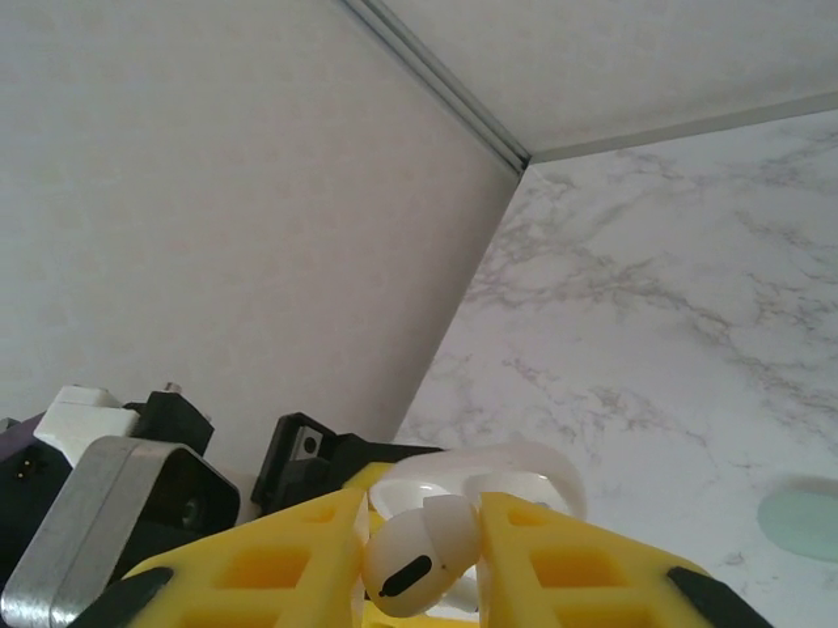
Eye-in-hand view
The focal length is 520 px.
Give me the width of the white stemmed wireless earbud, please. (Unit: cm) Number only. 1.4
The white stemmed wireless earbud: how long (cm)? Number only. 2.1
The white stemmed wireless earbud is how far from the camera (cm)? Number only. 8.2
